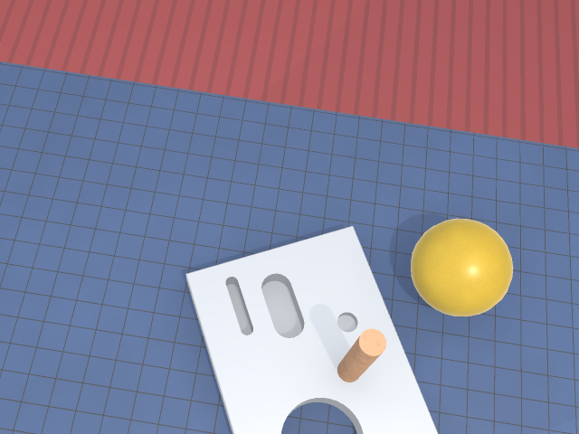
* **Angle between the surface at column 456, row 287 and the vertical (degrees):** 41
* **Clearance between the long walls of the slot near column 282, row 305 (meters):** 0.018
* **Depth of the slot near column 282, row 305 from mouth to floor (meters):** 0.014
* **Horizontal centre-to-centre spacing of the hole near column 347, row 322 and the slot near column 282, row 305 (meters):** 0.038
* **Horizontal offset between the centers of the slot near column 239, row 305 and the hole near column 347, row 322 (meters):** 0.063
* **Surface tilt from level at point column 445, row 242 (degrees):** 36
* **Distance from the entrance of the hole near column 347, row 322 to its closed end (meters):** 0.006
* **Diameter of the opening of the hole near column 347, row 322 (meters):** 0.012
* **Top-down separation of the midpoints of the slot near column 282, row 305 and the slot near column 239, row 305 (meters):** 0.025
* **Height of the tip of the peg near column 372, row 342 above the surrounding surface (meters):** 0.067
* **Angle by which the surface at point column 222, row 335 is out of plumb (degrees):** 90
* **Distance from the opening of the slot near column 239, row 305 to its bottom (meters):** 0.014
